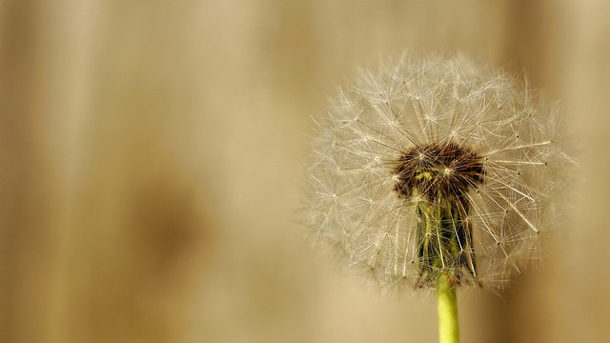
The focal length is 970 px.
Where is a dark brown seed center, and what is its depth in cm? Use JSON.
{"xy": [438, 171], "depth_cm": 16.0}
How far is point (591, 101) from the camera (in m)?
0.207
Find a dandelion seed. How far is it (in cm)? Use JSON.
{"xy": [435, 174], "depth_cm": 16.0}
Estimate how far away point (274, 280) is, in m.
0.207
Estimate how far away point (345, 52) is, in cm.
21.5
